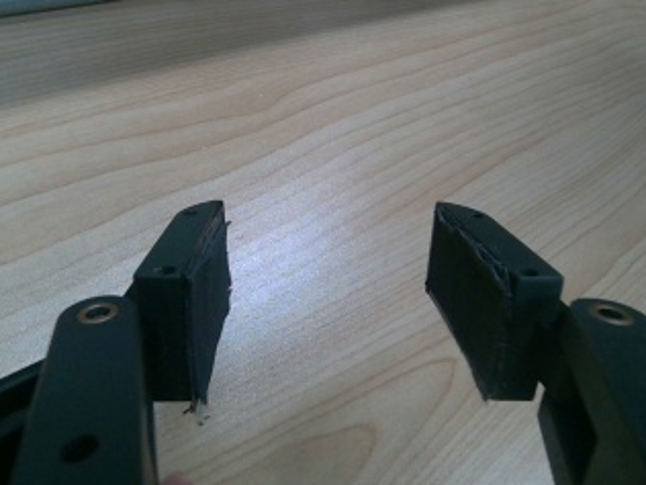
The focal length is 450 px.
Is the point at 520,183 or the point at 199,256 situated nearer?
the point at 199,256

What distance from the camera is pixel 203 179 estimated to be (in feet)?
0.522

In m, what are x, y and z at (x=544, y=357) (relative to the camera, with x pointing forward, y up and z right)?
(0.080, -0.020, 0.039)

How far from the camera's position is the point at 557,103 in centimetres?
25.5

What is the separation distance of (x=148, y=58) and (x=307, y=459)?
0.161 meters

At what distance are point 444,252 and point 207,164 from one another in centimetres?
9.7

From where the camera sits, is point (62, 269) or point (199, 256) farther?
point (62, 269)

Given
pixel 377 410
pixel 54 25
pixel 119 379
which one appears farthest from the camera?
pixel 54 25

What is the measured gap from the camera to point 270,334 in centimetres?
14.0

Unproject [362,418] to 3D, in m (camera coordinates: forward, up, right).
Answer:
(0.137, -0.054, 0.012)

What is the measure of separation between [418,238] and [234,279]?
7.5 centimetres

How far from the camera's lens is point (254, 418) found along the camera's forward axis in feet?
0.418

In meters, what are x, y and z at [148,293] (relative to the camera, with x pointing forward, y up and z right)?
(0.077, -0.009, -0.031)

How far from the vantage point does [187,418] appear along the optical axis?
0.121m

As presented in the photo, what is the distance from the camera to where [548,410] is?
75 millimetres

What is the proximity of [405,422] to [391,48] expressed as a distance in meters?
0.182

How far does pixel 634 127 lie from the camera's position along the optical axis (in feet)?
0.882

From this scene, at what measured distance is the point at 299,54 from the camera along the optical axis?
20.7 centimetres

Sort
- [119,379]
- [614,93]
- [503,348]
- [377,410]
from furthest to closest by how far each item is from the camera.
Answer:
[614,93]
[377,410]
[503,348]
[119,379]

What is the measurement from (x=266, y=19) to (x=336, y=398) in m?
0.174

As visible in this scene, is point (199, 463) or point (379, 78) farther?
point (379, 78)

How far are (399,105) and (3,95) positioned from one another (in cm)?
16.2

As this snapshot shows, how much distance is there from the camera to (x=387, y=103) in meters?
0.210
